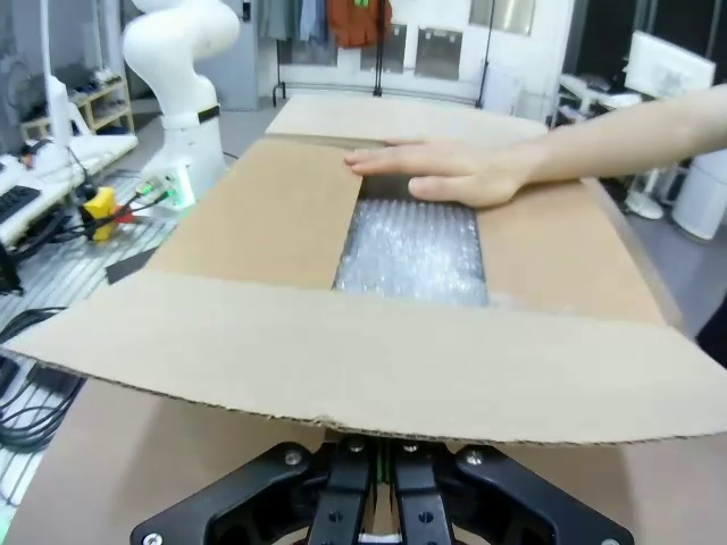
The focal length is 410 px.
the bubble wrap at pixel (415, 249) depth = 30 centimeters.
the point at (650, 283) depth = 44 centimeters.
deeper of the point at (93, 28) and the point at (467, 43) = The point at (467, 43).
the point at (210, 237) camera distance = 27 centimeters.
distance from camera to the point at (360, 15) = 322 centimeters.
